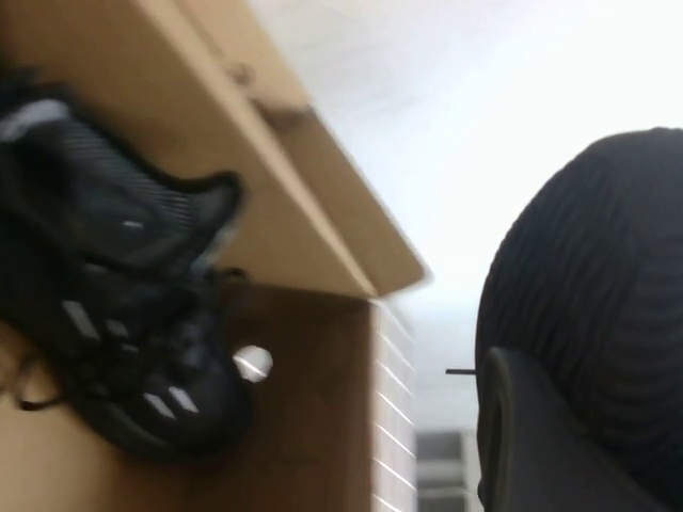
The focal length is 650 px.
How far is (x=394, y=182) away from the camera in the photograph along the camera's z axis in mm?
667

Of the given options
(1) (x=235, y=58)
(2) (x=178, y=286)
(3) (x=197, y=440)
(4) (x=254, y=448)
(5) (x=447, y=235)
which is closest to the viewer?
(2) (x=178, y=286)

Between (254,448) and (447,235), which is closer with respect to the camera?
(254,448)

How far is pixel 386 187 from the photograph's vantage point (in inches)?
26.55

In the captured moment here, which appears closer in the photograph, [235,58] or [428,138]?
[235,58]

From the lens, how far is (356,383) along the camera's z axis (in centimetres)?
39.5

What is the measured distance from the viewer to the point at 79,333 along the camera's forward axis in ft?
0.872

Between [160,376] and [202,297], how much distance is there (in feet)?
0.165

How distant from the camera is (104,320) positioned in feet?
0.865

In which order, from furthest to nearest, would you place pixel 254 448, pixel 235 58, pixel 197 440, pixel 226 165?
pixel 235 58
pixel 254 448
pixel 197 440
pixel 226 165

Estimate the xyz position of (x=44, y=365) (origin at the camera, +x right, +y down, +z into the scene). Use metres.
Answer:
(-0.141, 0.045, 0.314)

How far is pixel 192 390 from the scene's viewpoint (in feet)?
1.097

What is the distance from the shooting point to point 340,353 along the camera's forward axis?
1.344 ft

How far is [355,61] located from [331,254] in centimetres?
22.4

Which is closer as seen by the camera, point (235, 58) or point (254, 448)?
point (254, 448)

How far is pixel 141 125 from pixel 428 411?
3.319 ft

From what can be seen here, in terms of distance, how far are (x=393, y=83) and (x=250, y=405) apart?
0.303m

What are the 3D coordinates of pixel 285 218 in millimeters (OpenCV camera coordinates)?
(-28, -28, 346)

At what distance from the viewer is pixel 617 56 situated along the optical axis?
0.516 meters

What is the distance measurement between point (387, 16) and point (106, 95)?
11.15 inches

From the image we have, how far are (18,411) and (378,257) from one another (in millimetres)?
239

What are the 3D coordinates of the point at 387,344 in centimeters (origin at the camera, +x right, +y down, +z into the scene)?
(6.4, 9.5, 83.4)

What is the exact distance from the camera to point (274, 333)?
1.447 ft
